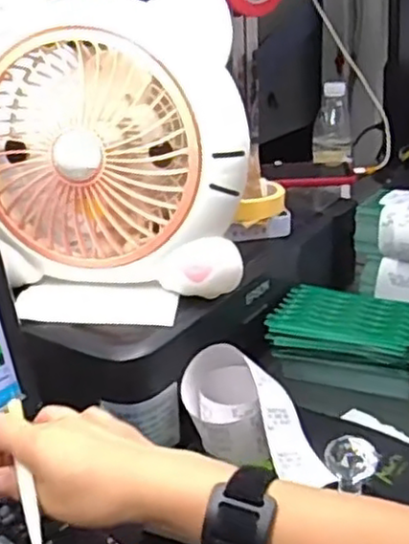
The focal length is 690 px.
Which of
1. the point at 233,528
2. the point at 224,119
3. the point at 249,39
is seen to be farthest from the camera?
the point at 249,39

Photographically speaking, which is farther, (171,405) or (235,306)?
(235,306)

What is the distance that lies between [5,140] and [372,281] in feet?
1.504

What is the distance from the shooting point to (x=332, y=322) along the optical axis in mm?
656

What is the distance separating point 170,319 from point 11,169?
0.624ft

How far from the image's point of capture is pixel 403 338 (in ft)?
2.065

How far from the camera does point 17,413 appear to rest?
18.73 inches

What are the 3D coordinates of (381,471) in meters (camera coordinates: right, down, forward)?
(0.146, 0.165, 0.568)

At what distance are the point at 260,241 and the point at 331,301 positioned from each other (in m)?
0.098

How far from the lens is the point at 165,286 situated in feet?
1.981

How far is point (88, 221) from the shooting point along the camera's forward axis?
0.584m

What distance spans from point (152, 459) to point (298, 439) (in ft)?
0.677

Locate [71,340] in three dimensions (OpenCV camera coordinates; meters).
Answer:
(-0.108, 0.056, 0.561)

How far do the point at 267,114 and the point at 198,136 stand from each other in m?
1.333

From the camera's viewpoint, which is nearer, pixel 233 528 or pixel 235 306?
pixel 233 528

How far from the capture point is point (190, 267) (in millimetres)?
581

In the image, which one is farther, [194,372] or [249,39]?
[249,39]

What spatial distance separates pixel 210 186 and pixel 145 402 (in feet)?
0.600

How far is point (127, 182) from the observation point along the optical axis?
56.7 centimetres

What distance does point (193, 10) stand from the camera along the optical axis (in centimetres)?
52.9

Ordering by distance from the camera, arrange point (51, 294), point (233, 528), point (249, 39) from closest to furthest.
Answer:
point (233, 528) < point (51, 294) < point (249, 39)

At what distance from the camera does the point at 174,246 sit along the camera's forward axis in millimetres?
581

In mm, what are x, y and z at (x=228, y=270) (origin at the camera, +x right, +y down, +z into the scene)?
(20, -2, 585)
